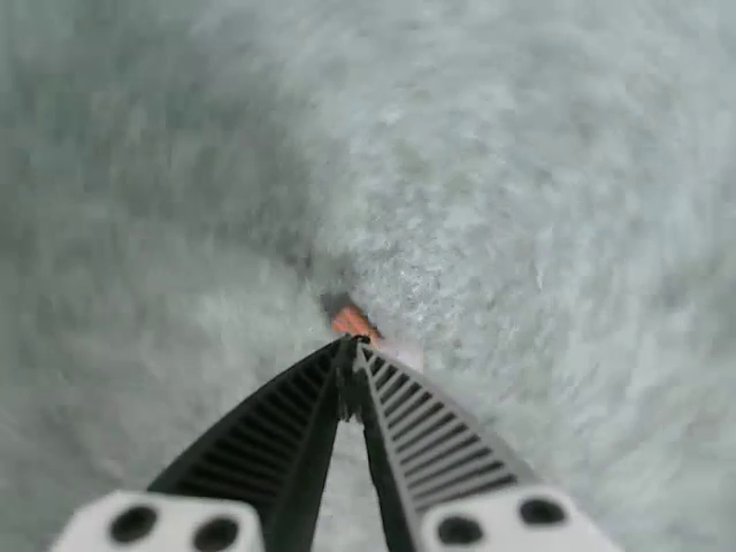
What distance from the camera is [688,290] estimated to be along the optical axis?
0.457 feet

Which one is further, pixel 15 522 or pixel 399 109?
pixel 15 522

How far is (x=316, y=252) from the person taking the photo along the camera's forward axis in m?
0.154

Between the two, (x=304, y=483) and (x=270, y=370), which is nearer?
(x=304, y=483)

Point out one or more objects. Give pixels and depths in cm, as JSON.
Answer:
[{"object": "bolt", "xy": [349, 320], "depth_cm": 15.6}]

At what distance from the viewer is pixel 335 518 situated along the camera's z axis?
165mm

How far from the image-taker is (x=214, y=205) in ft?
0.504

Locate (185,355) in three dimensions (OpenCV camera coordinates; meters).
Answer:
(-0.057, 0.025, 0.163)

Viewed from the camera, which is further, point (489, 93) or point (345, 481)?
point (345, 481)

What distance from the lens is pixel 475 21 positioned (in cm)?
13.9

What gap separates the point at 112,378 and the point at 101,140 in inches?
2.90

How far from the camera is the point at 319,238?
0.153 m

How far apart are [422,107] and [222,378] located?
0.101 metres

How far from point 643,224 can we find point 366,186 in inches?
3.00

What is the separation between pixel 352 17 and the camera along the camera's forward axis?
0.141 metres

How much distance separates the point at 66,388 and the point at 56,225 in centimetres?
5.2

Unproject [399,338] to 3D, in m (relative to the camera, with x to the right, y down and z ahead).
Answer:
(0.009, 0.019, 0.156)

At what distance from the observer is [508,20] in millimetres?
138
